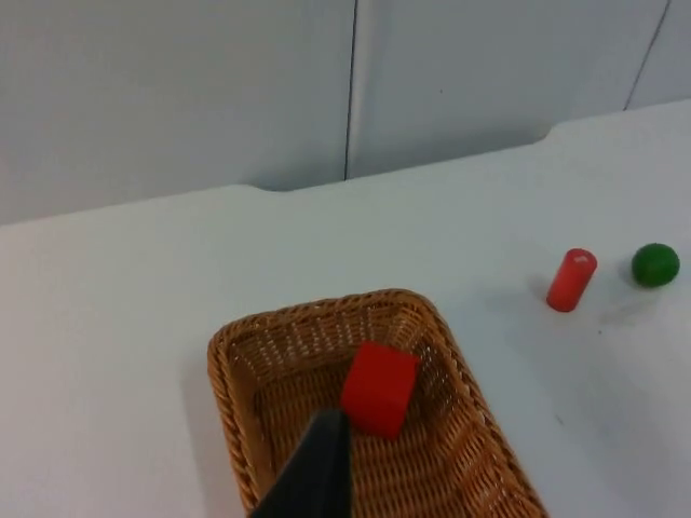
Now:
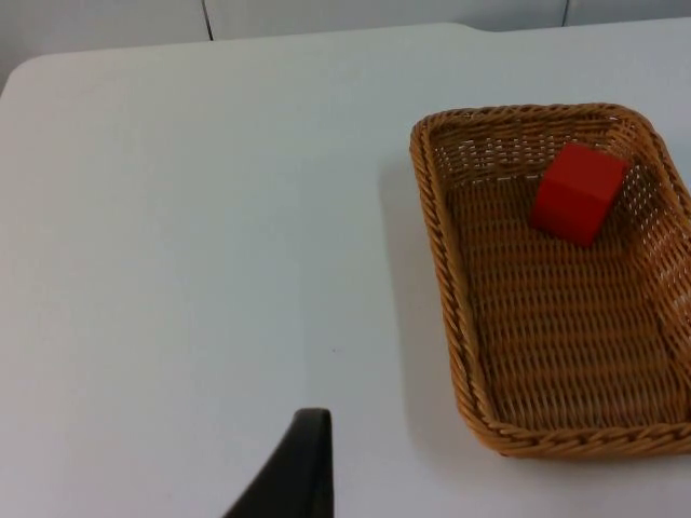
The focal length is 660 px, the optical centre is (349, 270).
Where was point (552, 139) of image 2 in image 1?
[348, 328]
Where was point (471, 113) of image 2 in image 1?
[267, 318]
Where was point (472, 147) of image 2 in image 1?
[273, 347]
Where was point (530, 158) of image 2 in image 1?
[331, 346]
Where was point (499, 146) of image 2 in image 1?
[299, 341]
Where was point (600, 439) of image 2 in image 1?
out of view
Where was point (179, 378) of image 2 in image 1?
out of view
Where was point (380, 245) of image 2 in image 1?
[190, 470]
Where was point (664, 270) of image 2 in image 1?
[466, 461]
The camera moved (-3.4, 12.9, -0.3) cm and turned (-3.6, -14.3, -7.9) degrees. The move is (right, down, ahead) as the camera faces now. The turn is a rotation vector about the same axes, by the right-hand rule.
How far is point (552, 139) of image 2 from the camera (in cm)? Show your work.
In image 1: (348, 328)
Lens distortion: small
With the camera's turn undone = (348, 328) rotated by (3.6, 14.3, 7.9) degrees = (510, 298)
Shift in y = 298 - 139 = 159 px
Pixels from centre = 298 - 270 = 28 px
Depth = (focal length * move down - pixels from centre * move ahead) / shift = (660 * 12.9 - 28 * (-0.3)) / 159 = (8514 - (-8.4)) / 159 = 8522.4 / 159 = 53.6 cm
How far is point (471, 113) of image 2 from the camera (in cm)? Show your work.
In image 1: (267, 318)
Lens distortion: small
With the camera's turn undone = (267, 318) rotated by (3.6, 14.3, 7.9) degrees = (429, 276)
Shift in y = 276 - 113 = 163 px
Pixels from centre = 276 - 270 = 6 px
Depth = (focal length * move down - pixels from centre * move ahead) / shift = (660 * 12.9 - 6 * (-0.3)) / 163 = (8514 - (-1.8)) / 163 = 8515.8 / 163 = 52.2 cm
